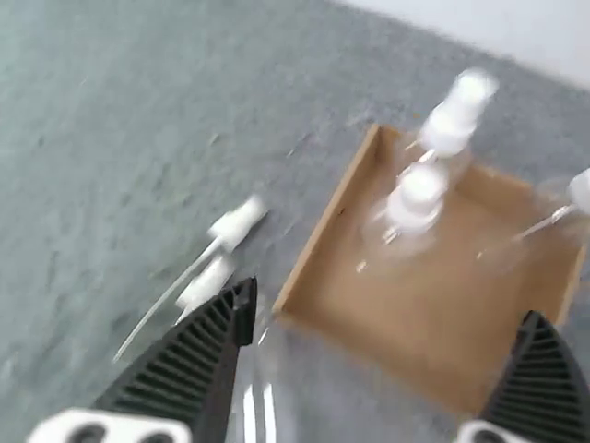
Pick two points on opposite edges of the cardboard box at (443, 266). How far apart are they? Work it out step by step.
Actual span ≈ 19.4 cm
Opposite edges: (387, 370), (494, 172)
Apparent span = √((494 - 387)² + (370 - 172)²) = 225 px
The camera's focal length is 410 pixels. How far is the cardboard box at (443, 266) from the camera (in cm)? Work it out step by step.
Depth = focal length · actual span / apparent span = 410 · 19.4 / 225 = 35.4 cm
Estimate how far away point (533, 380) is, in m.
0.09
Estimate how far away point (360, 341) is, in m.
0.35
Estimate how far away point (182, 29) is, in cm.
49.5
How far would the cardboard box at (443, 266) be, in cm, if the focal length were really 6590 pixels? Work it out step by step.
Depth = focal length · actual span / apparent span = 6590 · 19.4 / 225 = 568.2 cm
